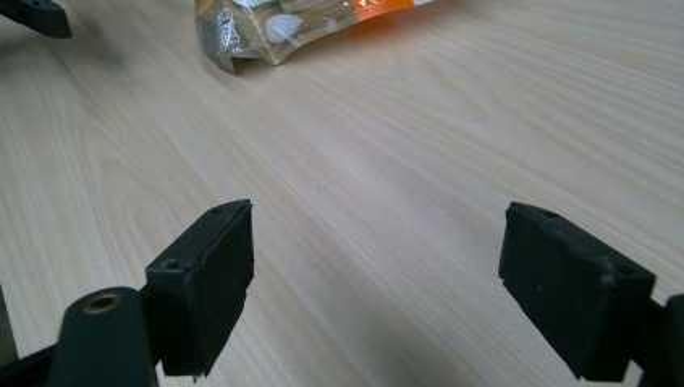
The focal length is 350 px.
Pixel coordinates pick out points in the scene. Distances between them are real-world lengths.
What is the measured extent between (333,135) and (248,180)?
5.3 centimetres

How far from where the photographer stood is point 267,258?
16.1cm

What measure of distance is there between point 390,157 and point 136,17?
27.5 centimetres

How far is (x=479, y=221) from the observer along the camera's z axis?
0.511ft

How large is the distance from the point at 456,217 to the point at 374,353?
0.07m

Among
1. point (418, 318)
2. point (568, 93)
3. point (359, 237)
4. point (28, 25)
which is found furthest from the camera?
point (28, 25)

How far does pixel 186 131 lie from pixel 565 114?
8.42 inches

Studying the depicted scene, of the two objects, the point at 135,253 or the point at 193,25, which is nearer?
the point at 135,253

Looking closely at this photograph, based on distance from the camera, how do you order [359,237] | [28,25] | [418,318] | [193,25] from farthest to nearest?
1. [193,25]
2. [28,25]
3. [359,237]
4. [418,318]

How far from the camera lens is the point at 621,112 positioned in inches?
6.94

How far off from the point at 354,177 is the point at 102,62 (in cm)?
23.6

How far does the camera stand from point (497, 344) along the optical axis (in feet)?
0.42

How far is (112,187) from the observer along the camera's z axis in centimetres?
19.9

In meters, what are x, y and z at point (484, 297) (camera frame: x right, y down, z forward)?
(0.056, 0.041, 0.138)

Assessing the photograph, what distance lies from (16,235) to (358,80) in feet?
0.69

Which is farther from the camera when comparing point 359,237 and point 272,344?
point 359,237

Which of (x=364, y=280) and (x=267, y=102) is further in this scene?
(x=267, y=102)

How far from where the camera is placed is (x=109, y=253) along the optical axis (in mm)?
175

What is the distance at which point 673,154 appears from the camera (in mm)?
160

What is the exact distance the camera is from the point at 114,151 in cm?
21.5

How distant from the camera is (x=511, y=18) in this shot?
0.23 metres

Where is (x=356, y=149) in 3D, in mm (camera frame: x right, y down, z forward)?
(8, -23, 188)

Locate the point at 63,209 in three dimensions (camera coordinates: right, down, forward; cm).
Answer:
(-15.6, 0.9, 19.5)
